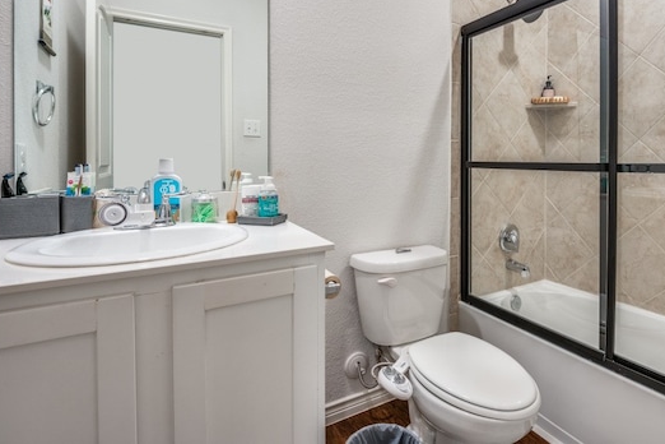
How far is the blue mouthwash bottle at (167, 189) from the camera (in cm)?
122.7
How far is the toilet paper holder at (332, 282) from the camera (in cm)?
108.5
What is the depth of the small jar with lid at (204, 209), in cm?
126.8
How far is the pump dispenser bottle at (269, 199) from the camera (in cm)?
126.3
